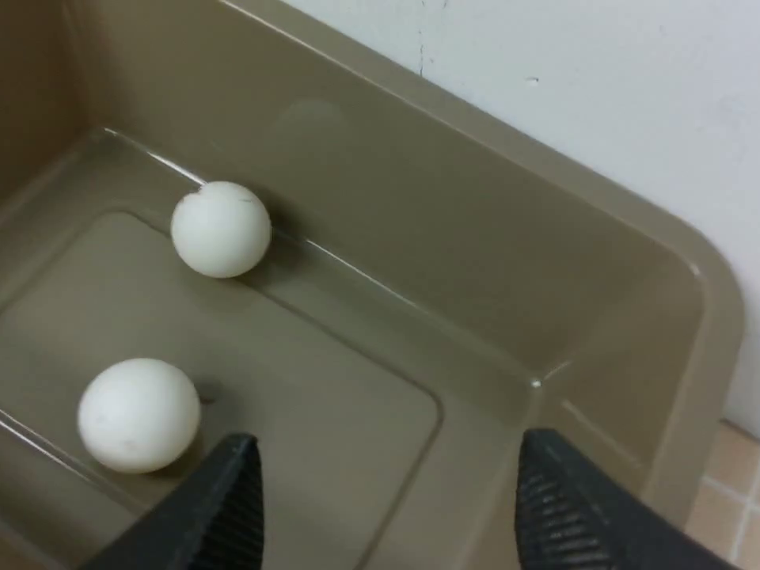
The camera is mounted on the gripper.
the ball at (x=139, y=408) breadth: 4.0cm.
